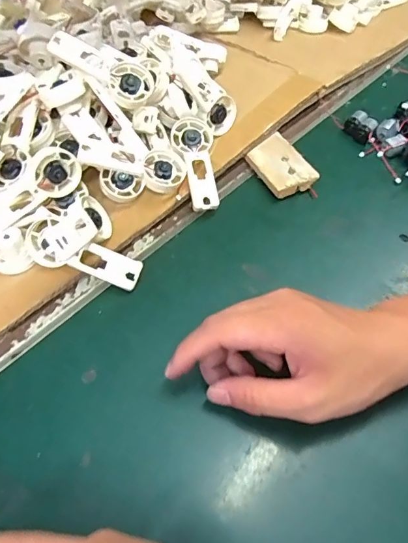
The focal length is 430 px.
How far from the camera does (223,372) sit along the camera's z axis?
11.68 inches

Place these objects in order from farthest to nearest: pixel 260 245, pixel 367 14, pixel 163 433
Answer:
pixel 367 14 > pixel 260 245 > pixel 163 433

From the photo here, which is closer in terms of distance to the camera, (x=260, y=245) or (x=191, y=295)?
(x=191, y=295)

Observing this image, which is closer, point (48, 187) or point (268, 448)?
point (268, 448)

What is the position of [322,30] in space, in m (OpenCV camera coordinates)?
(0.160, -0.326, 0.569)

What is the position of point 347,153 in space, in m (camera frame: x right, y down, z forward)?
(0.153, -0.125, 0.453)

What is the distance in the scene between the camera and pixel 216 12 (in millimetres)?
540

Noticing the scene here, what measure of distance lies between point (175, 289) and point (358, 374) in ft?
0.509

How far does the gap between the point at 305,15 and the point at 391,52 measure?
12.7 cm

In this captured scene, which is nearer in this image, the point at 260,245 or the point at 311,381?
the point at 311,381

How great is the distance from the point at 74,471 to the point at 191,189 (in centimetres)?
24.4

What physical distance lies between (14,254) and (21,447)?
0.481 feet

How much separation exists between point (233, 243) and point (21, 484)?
237 mm

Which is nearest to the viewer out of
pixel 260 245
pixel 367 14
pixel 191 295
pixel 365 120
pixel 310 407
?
pixel 310 407

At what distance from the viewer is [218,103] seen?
1.370 feet

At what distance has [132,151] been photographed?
38.1 centimetres

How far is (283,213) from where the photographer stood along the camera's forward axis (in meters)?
0.407

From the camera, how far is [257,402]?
10.63 inches

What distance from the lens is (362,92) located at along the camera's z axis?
515 mm

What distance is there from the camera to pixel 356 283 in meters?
0.363

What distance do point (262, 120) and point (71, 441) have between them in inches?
13.45

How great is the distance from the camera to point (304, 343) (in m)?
0.260

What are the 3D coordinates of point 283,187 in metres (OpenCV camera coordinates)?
(0.075, -0.080, 0.405)
